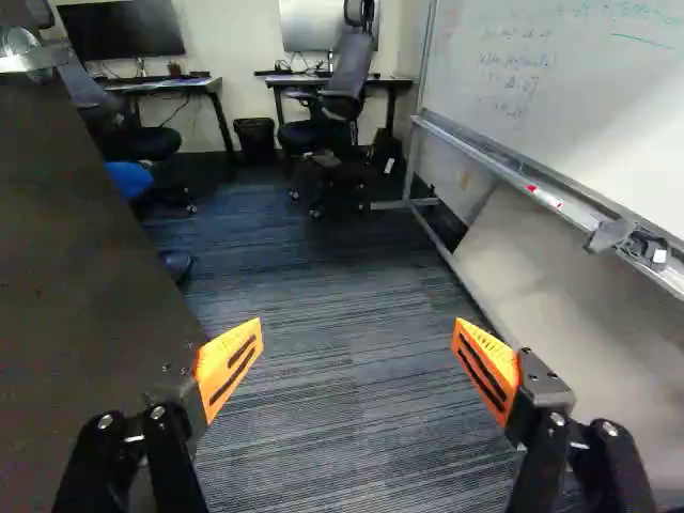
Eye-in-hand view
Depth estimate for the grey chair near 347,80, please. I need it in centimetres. It's roughly 161.1 centimetres from the lens.
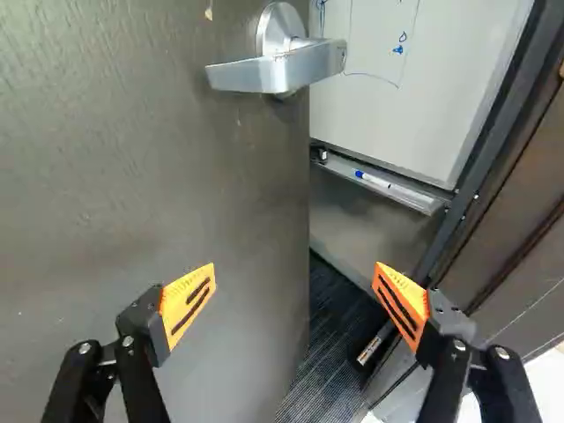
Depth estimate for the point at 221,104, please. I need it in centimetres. It's roughly 18.3 centimetres from the lens.
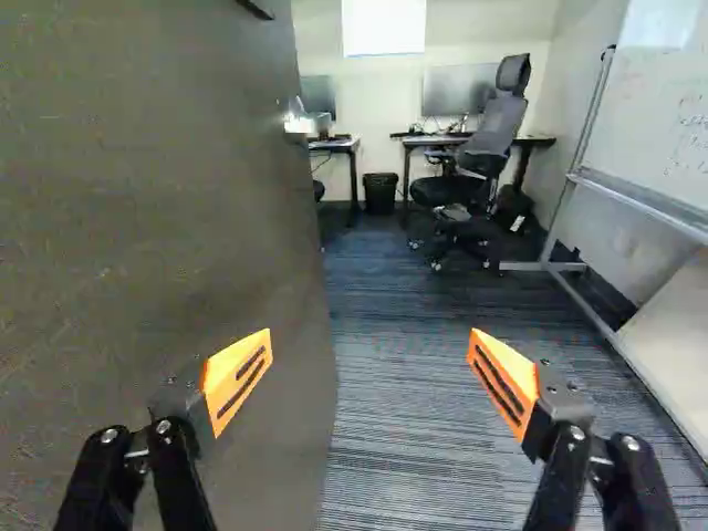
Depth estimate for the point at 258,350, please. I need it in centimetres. It's roughly 16.5 centimetres from the lens.
